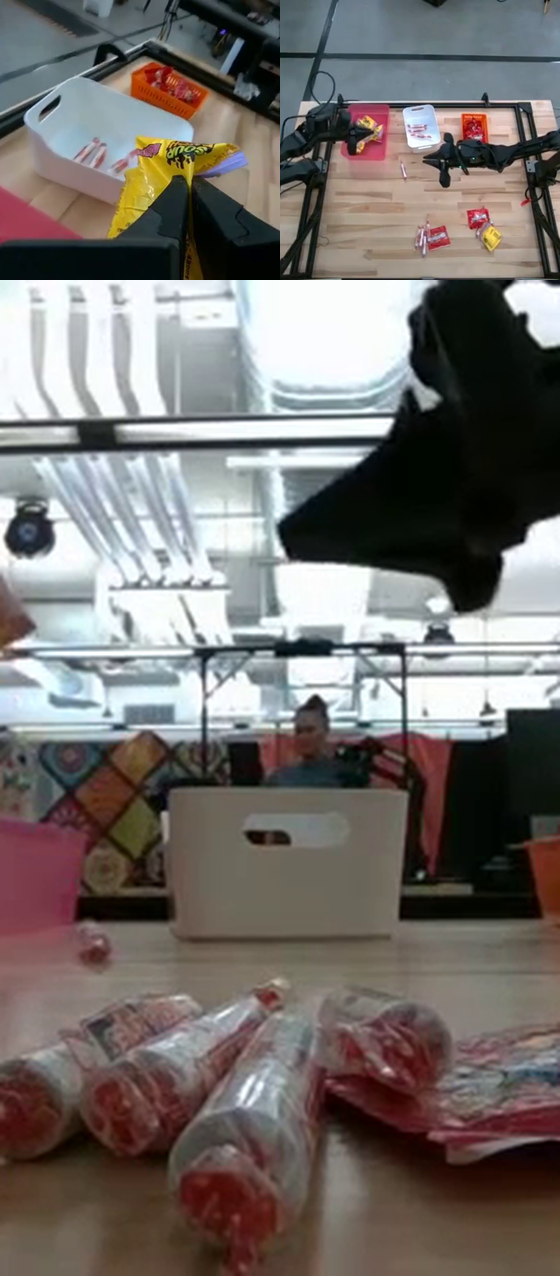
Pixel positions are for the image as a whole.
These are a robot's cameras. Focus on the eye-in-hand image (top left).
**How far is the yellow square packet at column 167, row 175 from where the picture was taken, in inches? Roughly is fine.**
~4 inches

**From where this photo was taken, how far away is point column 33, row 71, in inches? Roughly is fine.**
~82 inches

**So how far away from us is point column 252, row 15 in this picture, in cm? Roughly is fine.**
~97 centimeters

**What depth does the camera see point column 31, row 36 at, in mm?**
~2542 millimeters

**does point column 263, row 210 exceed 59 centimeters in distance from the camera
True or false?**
false

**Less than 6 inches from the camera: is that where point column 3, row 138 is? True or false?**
false

